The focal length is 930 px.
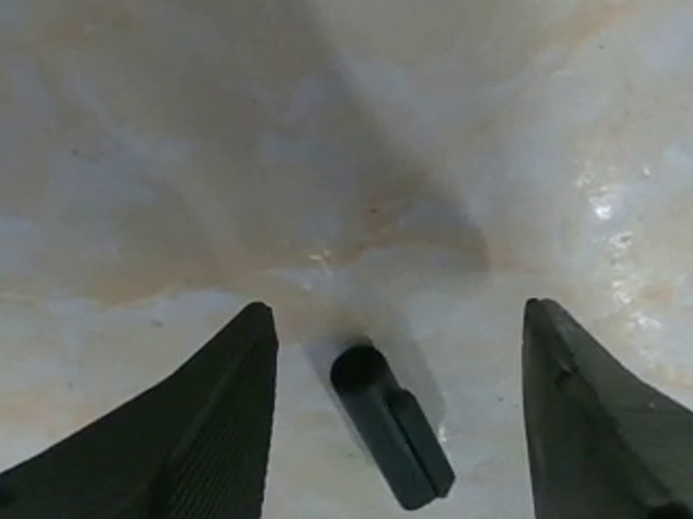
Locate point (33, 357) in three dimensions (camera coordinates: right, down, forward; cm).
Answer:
(-5.5, 1.7, 16.9)

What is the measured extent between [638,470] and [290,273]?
0.284 feet

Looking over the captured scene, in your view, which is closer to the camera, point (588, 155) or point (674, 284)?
point (588, 155)

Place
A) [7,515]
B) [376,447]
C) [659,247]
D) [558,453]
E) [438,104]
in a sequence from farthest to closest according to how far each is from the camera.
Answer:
[376,447], [659,247], [438,104], [558,453], [7,515]

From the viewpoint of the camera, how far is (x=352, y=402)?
0.173m

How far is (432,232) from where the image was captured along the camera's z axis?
15.3cm

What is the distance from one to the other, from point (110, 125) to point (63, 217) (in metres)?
0.020

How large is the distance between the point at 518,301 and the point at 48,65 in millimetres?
87

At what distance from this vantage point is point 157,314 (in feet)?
0.535

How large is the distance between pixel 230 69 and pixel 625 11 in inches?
2.19

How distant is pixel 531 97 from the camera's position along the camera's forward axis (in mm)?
135

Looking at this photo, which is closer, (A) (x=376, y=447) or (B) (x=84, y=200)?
(B) (x=84, y=200)

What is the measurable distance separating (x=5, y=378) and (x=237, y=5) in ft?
0.290

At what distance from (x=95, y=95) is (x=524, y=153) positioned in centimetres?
6.4

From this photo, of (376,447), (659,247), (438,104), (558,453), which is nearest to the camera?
(558,453)

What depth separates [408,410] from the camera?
176 mm

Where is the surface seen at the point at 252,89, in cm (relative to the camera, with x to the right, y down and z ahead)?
(-1.3, -2.4, 13.2)

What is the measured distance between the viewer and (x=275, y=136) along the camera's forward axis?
5.43 inches

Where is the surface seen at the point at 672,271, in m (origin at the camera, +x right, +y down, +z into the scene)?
(0.058, 0.002, 0.161)

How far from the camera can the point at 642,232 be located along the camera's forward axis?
0.154m

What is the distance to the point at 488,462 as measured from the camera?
199 mm

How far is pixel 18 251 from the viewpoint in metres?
0.152

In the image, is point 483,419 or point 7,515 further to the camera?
point 483,419
